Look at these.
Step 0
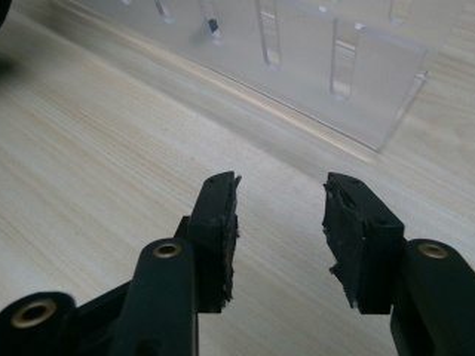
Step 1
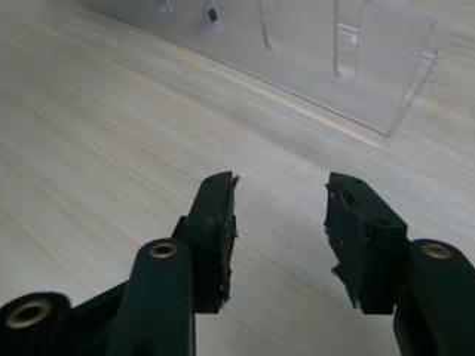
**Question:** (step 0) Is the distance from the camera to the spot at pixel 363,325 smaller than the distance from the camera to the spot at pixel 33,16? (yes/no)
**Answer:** Yes

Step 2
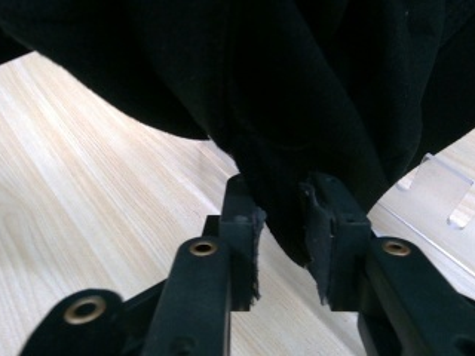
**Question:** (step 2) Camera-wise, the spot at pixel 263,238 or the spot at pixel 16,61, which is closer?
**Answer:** The spot at pixel 263,238 is closer.

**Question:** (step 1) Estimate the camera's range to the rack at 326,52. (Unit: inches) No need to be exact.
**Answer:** The rack at 326,52 sits about 6 inches away.

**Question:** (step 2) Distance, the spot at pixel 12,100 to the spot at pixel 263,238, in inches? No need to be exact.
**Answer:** It's about 11 inches.

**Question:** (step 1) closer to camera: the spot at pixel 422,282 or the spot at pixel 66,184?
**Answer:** The spot at pixel 422,282, by the look of it.

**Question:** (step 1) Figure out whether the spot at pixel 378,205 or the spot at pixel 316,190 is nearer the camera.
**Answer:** The spot at pixel 378,205 is the nearer one.

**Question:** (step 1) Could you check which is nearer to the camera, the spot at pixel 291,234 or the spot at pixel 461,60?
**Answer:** It's the spot at pixel 291,234.

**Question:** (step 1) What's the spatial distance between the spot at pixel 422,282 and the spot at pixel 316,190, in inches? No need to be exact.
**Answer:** About 4 inches, straight-line.

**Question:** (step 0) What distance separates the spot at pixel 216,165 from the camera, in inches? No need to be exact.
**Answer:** I'd say 7 inches.

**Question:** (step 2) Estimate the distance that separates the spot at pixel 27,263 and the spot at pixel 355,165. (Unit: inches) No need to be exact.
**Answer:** Around 9 inches.

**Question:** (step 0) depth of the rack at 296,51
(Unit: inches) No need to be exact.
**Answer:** It's about 6 inches away.

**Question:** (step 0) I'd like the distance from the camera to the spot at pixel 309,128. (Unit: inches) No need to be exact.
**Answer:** Roughly 7 inches.

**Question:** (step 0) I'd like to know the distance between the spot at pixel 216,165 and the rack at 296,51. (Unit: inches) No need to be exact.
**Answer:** I'd say 3 inches.

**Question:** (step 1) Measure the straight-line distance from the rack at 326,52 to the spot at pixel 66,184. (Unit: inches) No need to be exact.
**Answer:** That's roughly 6 inches.

